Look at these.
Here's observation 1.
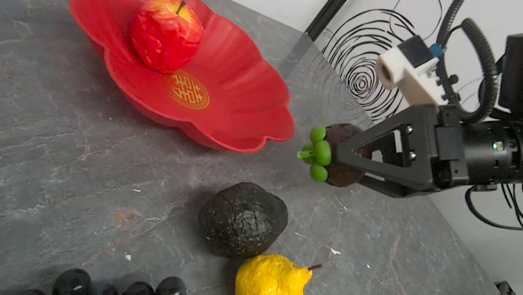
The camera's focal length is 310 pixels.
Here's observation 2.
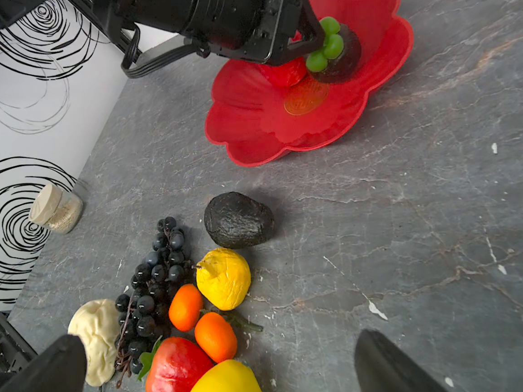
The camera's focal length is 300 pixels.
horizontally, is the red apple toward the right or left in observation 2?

Left

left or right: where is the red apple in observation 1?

Left

